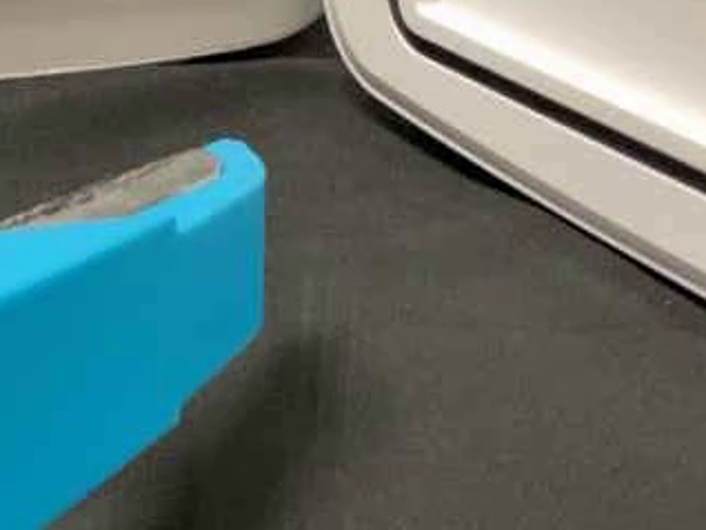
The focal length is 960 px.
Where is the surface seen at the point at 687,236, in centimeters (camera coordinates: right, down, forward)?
(7.3, -0.6, 22.9)

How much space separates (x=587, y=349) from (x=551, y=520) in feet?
0.161

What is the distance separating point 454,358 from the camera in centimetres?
21.2

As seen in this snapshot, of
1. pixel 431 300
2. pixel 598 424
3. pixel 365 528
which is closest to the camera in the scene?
pixel 365 528

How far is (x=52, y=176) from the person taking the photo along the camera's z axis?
0.802 feet

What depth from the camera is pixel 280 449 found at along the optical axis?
0.185m

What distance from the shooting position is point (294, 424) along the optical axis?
0.190m

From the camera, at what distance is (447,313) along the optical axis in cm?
22.2

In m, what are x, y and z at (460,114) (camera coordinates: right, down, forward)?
(0.027, -0.038, 0.260)

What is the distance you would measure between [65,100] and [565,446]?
0.165 metres

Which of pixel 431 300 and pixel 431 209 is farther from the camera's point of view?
pixel 431 209

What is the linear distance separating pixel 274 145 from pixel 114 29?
0.059 meters

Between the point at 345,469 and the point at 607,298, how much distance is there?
0.273 ft

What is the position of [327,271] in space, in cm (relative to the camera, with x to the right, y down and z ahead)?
(-0.6, 0.2, 22.9)

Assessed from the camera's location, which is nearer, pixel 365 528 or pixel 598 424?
pixel 365 528

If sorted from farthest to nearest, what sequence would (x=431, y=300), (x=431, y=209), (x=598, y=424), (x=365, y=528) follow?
(x=431, y=209) > (x=431, y=300) > (x=598, y=424) > (x=365, y=528)

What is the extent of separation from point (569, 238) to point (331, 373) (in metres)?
0.079

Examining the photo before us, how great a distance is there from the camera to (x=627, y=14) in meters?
0.227

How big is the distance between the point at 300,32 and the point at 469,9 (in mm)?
68

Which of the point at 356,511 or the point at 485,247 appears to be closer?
the point at 356,511

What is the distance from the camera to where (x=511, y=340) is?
8.60 inches

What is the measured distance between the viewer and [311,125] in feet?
0.910

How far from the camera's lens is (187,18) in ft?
0.931
